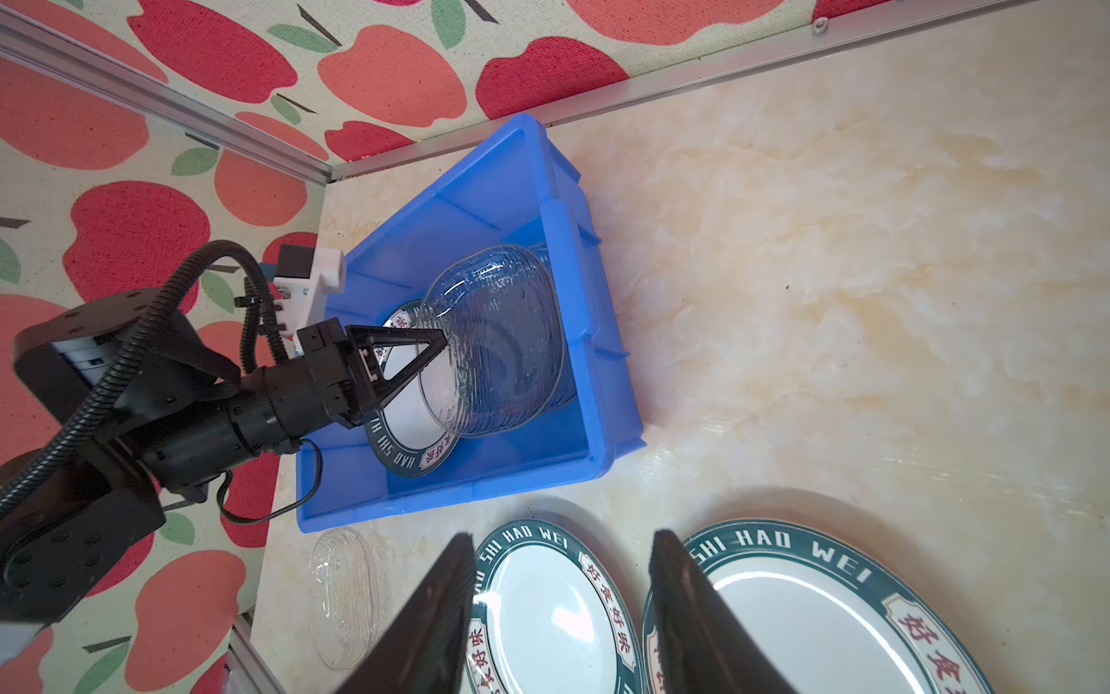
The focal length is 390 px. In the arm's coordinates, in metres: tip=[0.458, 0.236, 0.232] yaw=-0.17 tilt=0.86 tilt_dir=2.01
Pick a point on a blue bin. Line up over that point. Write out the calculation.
Blue bin: at (506, 196)
Going straight down, the gripper lands at: (727, 461)
Error right in the picture ≈ -0.157 m
Error up in the picture ≈ 0.212 m
Picture right, in the arm's axes = (cos(yaw), sin(yaw)) = (cos(-0.17), sin(-0.17)) = (0.986, -0.169)
Picture up, in the arm's axes = (-sin(yaw), cos(yaw)) = (0.169, 0.986)
Move = error right × picture right + error up × picture up = -0.157 × (0.986, -0.169) + 0.212 × (0.169, 0.986) = (-0.119, 0.236) m
New position = tip + move = (0.458, 0.236) + (-0.119, 0.236) = (0.339, 0.472) m
Distance to move = √((-0.119)² + 0.236²) = 0.264 m
Lined up before moving (within 0.02 m)? 0.264 ≥ 0.02, so no
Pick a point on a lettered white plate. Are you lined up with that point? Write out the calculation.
Lettered white plate: at (410, 442)
Going straight down, the gripper lands at: (727, 461)
Error right in the picture ≈ -0.331 m
Error up in the picture ≈ 0.005 m
Picture right, in the arm's axes = (cos(yaw), sin(yaw)) = (cos(-0.17), sin(-0.17)) = (0.986, -0.169)
Picture up, in the arm's axes = (-sin(yaw), cos(yaw)) = (0.169, 0.986)
Move = error right × picture right + error up × picture up = -0.331 × (0.986, -0.169) + 0.005 × (0.169, 0.986) = (-0.326, 0.061) m
New position = tip + move = (0.458, 0.236) + (-0.326, 0.061) = (0.132, 0.297) m
Distance to move = √((-0.326)² + 0.061²) = 0.332 m
Lined up (within 0.02 m)? 0.332 ≥ 0.02, so no
